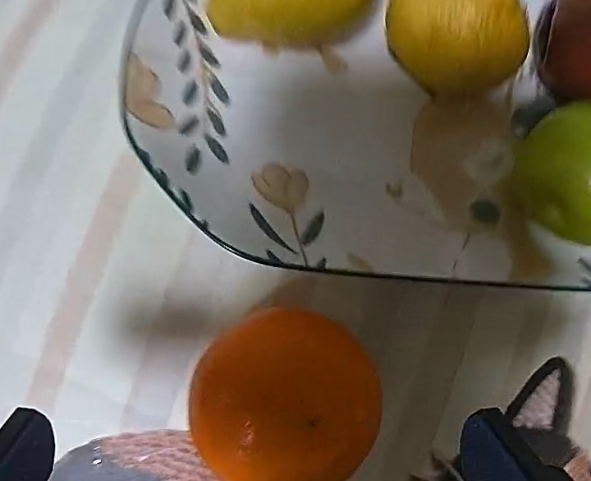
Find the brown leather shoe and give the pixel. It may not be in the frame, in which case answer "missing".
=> missing
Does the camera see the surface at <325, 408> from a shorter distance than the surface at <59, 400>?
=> yes
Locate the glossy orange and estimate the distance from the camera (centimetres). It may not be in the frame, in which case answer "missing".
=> <285, 402>, 13.7cm
